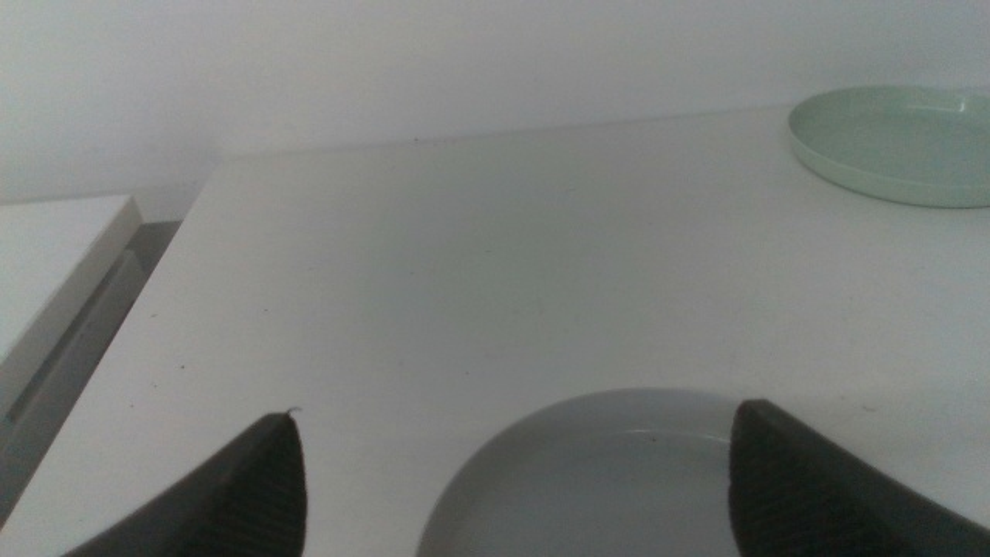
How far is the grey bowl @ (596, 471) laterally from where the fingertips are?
For the grey bowl @ (596, 471): 3.9 centimeters right.
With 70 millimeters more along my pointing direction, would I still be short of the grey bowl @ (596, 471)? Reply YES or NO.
YES
